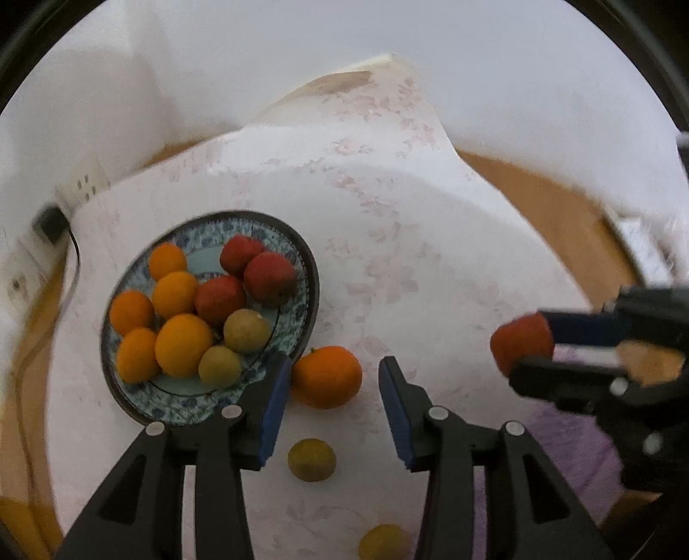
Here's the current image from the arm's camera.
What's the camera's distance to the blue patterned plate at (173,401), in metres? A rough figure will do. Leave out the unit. 0.13
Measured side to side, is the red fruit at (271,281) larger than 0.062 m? no
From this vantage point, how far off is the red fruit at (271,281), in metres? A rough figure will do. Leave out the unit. 0.15
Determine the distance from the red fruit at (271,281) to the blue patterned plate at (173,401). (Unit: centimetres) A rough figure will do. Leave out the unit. 10
